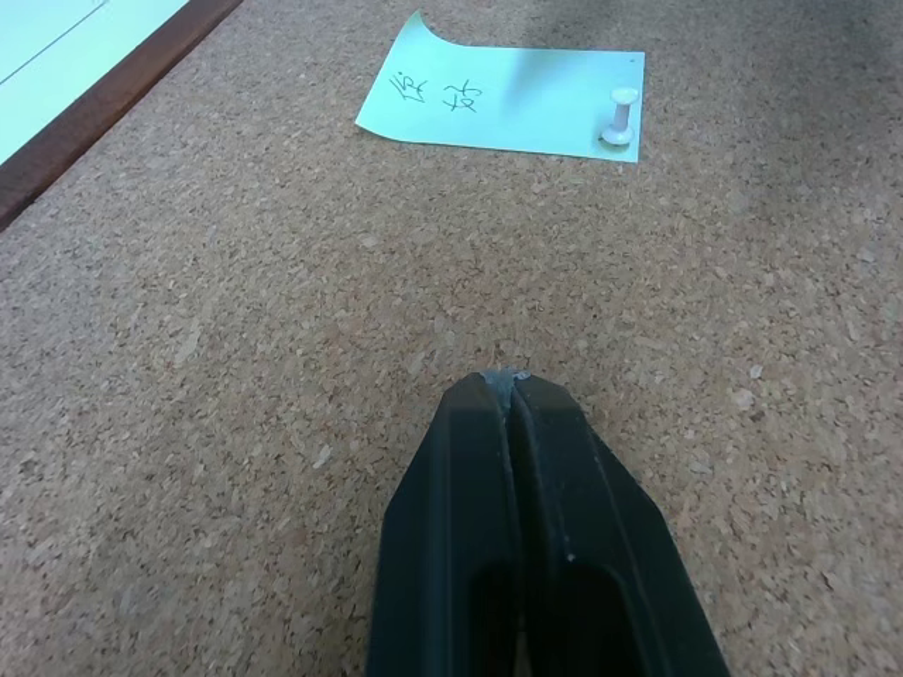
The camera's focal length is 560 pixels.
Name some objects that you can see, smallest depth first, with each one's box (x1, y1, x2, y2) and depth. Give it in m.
- white push pin: [602, 87, 639, 145]; 0.143 m
- light blue paper note: [356, 13, 645, 162]; 0.166 m

